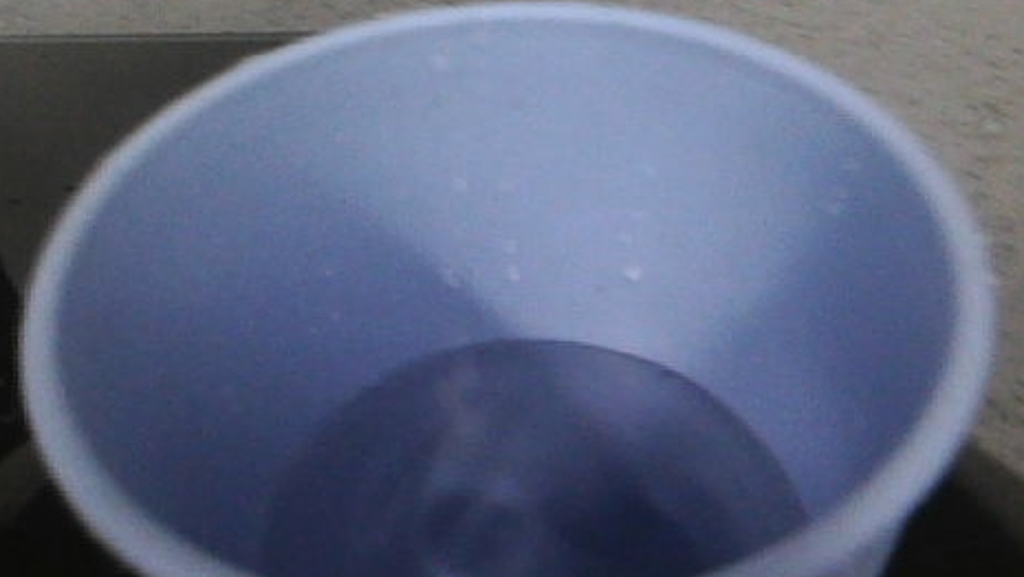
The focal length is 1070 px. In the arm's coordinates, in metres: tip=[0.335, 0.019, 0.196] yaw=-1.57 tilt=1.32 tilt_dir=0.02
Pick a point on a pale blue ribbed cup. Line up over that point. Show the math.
Pale blue ribbed cup: at (507, 234)
Going straight down, the gripper lands at: (507, 536)
Offset right in the image ≈ 0.003 m
Offset up in the image ≈ 0.029 m
Image right, in the arm's axes = (cos(yaw), sin(yaw)) = (cos(-1.57), sin(-1.57)) = (0.001, -1.000)
Image up, in the arm's axes = (-sin(yaw), cos(yaw)) = (1.000, 0.001)
Move = offset right · image right + offset up · image up = 0.003 · (0.001, -1.000) + 0.029 · (1.000, 0.001) = (0.029, -0.003) m
New position = tip + move = (0.335, 0.019) + (0.029, -0.003) = (0.364, 0.016) m
Length of the move = √(0.029² + (-0.003)²) = 0.029 m
Lined up to begin with (within 0.02 m)? 0.029 ≥ 0.02, so no
